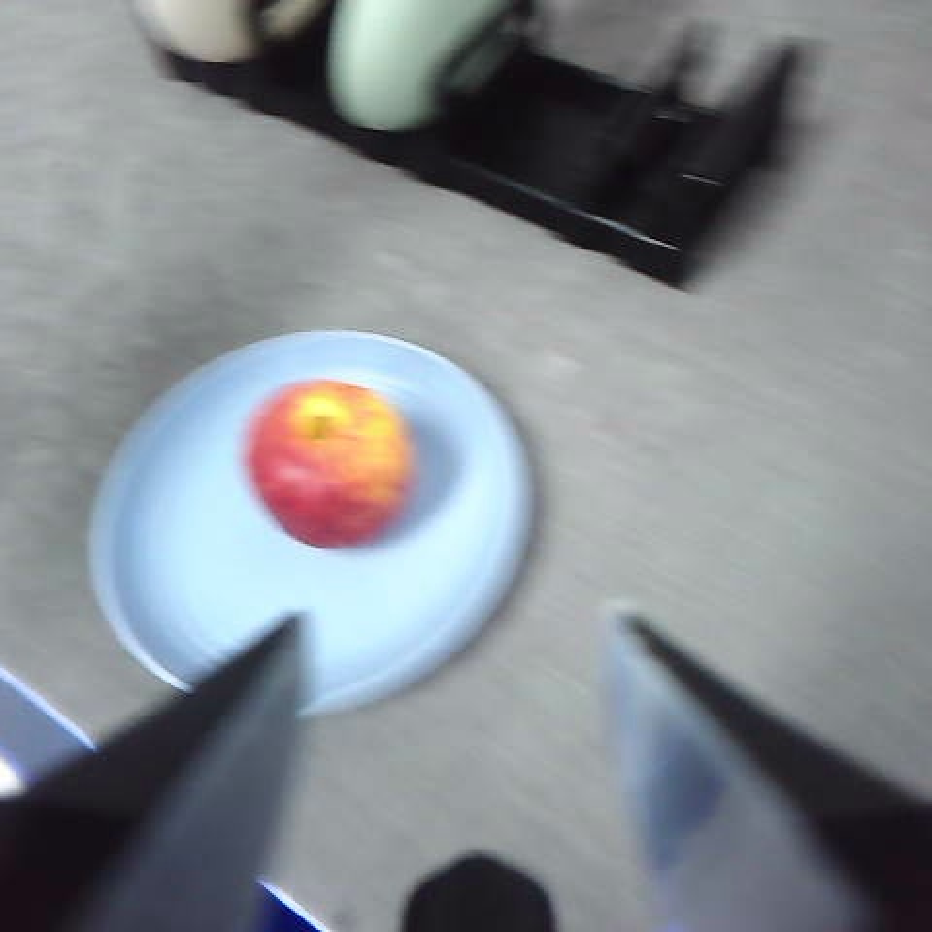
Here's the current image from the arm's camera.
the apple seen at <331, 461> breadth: 7.1 centimetres
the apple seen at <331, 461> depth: 35.4 centimetres
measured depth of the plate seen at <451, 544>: 41.7 centimetres
